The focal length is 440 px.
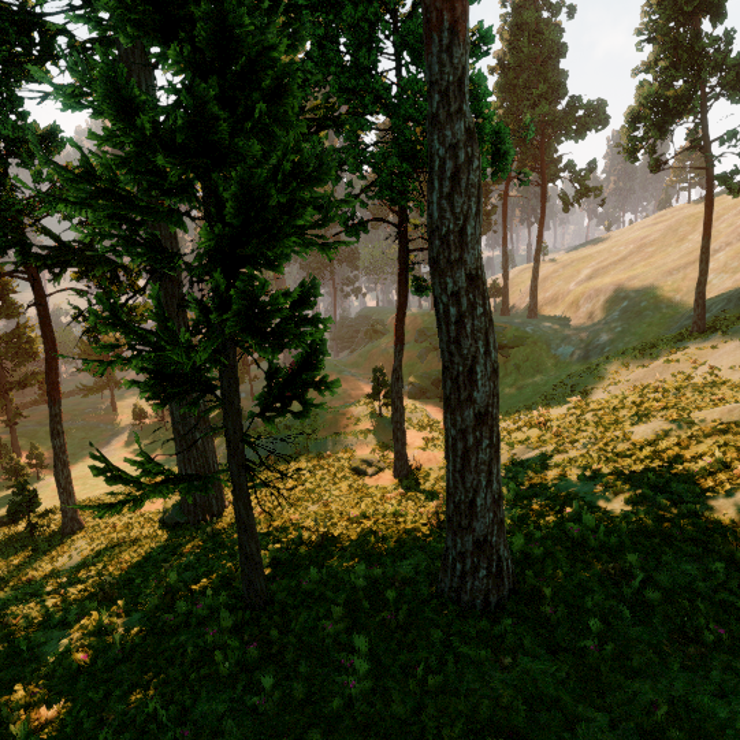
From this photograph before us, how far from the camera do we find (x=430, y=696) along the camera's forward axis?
581 centimetres

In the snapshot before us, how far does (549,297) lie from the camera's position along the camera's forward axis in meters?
59.1

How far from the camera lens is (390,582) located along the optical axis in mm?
8667

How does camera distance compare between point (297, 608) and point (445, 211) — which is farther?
point (297, 608)

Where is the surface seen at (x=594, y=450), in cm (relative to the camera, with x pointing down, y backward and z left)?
(256, -1385, -718)

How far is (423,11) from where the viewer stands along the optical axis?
6.48 meters

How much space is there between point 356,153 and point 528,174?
22.8 feet

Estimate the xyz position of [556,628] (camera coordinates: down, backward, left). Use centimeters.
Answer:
(385, -659, -279)

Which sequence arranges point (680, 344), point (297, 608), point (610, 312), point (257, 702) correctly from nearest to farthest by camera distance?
1. point (257, 702)
2. point (297, 608)
3. point (680, 344)
4. point (610, 312)

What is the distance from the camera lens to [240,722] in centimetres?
611

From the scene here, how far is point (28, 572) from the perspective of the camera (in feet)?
66.1

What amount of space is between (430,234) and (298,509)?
16.2 metres

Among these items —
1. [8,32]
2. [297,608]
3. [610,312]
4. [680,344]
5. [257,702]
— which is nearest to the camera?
[257,702]

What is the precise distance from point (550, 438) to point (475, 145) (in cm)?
1382

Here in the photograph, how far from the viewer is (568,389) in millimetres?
32096

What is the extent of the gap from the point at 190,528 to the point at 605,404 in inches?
775

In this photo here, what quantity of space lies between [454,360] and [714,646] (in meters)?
5.11

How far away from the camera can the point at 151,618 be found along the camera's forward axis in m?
9.62

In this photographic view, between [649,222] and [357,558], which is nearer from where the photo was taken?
[357,558]

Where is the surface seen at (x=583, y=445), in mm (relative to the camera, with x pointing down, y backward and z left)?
(2529, -14691, -7240)

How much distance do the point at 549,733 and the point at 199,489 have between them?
18.9ft

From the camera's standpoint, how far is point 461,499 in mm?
7176
